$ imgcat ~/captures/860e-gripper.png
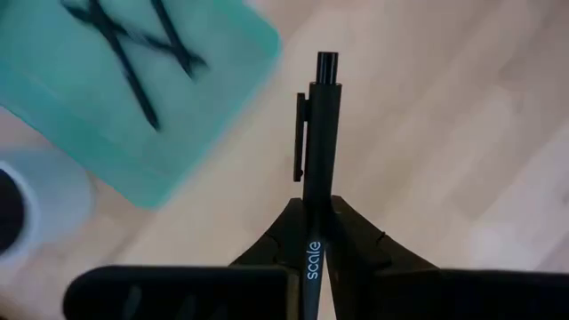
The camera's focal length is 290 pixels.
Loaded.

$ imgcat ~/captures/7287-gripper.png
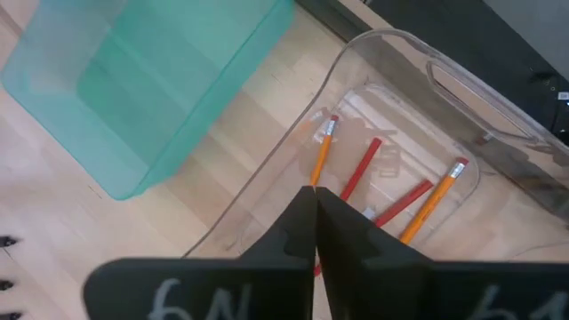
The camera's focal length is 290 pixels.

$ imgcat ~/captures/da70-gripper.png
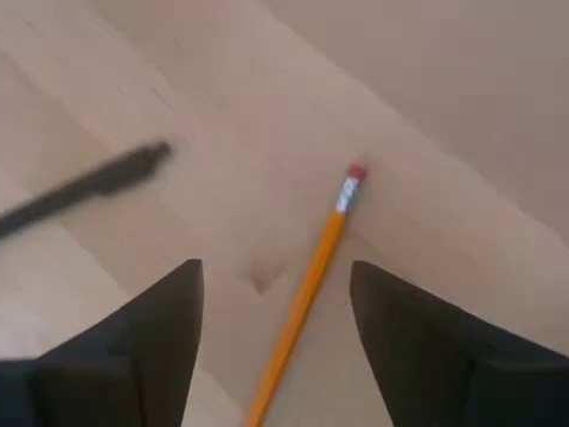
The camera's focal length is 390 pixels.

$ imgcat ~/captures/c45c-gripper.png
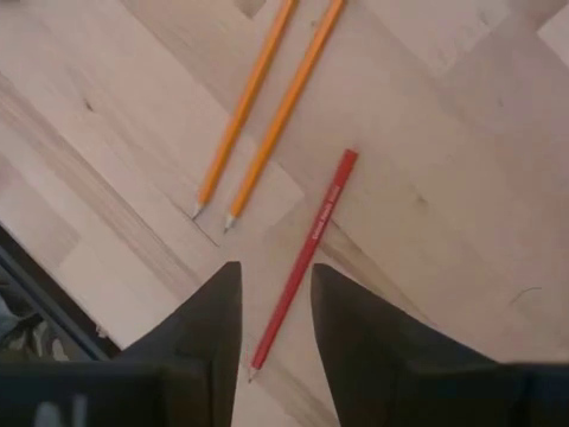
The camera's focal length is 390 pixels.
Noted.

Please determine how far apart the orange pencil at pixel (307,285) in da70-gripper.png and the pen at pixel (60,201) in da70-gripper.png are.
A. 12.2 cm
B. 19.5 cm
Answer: A
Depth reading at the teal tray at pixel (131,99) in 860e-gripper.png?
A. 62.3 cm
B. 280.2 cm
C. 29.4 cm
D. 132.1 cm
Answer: C
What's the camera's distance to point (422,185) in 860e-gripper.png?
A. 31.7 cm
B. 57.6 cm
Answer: A
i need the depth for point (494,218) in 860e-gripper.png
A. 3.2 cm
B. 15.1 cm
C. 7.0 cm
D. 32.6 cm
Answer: D
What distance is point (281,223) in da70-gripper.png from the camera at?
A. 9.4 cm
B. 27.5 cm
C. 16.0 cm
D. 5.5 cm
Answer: C
